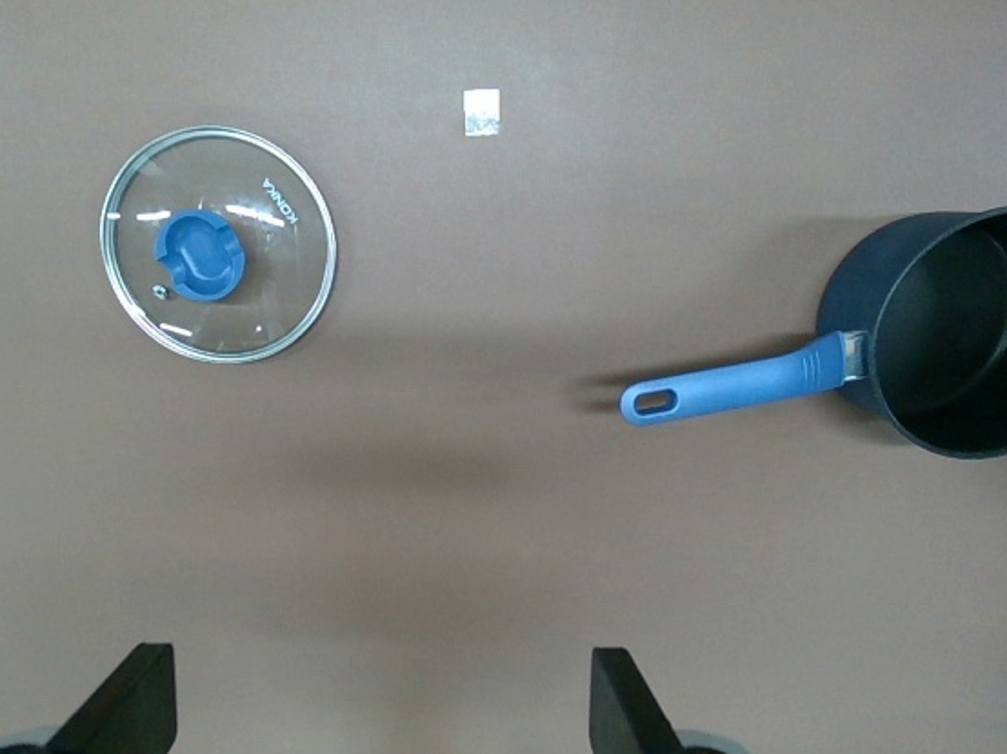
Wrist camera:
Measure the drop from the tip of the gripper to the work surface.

approx. 391 mm

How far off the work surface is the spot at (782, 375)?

approx. 86 mm

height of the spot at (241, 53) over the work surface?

approx. 0 mm

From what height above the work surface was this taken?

approx. 533 mm

